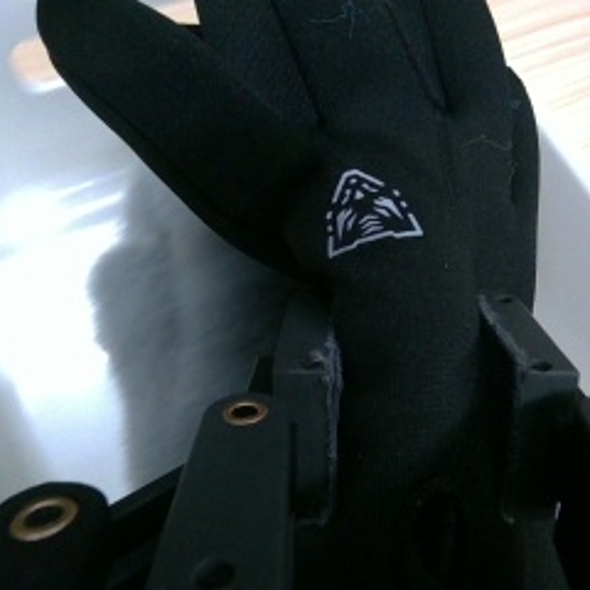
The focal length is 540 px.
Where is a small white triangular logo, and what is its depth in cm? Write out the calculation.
Pixel: (369, 215)
Edges: (325, 217), (401, 199)
Span in the image = sqrt((401 - 325)^2 + (217 - 199)^2) = 78 px
Actual span ≈ 1.4 cm
Distance = focal length * actual span / span in the image = 540 * 1.4 / 78 = 9.7 cm
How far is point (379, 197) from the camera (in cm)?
9.3
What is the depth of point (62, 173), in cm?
23.0
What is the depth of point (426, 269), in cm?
8.9
